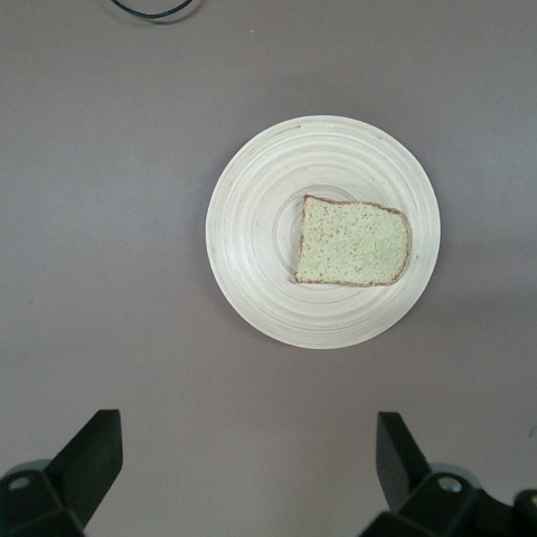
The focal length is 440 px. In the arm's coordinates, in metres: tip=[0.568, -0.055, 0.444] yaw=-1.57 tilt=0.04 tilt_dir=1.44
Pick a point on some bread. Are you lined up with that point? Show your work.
Bread: pixel (356, 243)
Spot straight below the gripper: (283, 292)
Offset right in the picture ≈ 0.097 m
Offset up in the picture ≈ 0.066 m
Picture right, in the arm's axes = (cos(yaw), sin(yaw)) = (cos(-1.57), sin(-1.57)) = (0.001, -1.000)
Picture up, in the arm's axes = (-sin(yaw), cos(yaw)) = (1.000, 0.001)
Move = offset right × picture right + offset up × picture up = 0.097 × (0.001, -1.000) + 0.066 × (1.000, 0.001) = (0.066, -0.097) m
New position = tip + move = (0.568, -0.055) + (0.066, -0.097) = (0.634, -0.152) m
Distance to move = √(0.066² + (-0.097)²) = 0.117 m
Lined up (within 0.02 m)? 0.117 ≥ 0.02, so no
